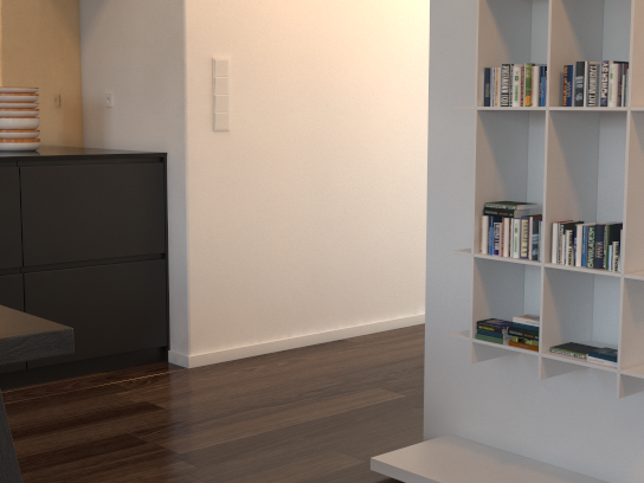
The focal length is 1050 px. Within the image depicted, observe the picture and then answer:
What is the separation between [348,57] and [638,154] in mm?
2480

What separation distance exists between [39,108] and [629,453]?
3098 mm

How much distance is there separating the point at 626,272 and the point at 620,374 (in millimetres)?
250

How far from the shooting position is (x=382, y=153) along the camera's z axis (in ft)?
16.4

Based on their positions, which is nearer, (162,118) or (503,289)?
(503,289)

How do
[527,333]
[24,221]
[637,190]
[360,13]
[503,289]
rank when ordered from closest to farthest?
1. [637,190]
2. [527,333]
3. [503,289]
4. [24,221]
5. [360,13]

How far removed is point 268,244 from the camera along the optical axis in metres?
4.59

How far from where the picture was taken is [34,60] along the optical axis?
4.71 meters

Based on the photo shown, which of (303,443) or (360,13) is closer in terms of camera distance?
(303,443)

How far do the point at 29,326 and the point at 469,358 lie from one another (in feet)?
4.51

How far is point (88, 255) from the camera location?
4.19 meters

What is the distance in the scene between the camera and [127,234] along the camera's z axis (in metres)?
4.29

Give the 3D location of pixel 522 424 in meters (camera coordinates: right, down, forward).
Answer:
(0.59, 0.54, 3.05)

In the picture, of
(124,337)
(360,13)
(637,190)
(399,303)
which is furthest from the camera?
(399,303)

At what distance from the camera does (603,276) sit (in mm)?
2799

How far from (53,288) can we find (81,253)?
17 centimetres

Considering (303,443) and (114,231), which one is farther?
(114,231)

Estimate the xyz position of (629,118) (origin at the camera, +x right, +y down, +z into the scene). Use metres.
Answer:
(0.72, -0.29, 2.44)

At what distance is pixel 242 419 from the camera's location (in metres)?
3.64

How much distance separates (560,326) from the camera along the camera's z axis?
274 centimetres

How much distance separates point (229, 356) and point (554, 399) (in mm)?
1873

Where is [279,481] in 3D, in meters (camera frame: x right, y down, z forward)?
(-0.12, 0.69, 3.03)

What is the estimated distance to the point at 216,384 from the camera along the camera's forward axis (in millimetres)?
4118
